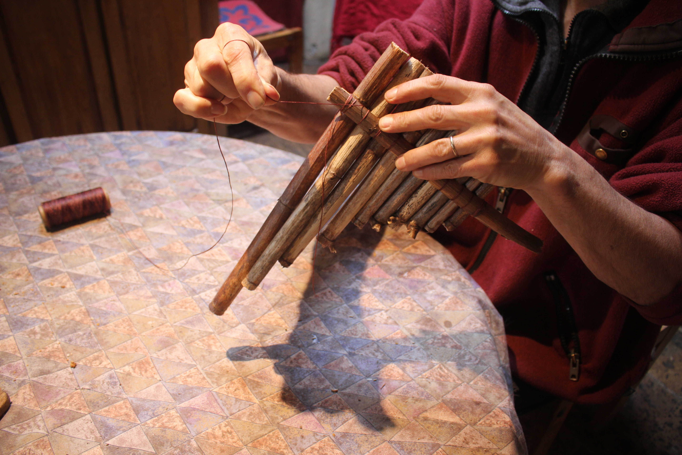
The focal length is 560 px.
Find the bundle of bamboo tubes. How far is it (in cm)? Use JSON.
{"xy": [362, 185], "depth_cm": 48.3}
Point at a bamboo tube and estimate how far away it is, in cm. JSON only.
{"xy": [309, 174], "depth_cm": 47.8}
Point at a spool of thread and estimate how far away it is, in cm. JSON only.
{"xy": [74, 207], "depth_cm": 58.5}
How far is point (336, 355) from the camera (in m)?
0.490
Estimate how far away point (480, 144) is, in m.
0.415
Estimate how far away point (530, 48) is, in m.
0.565
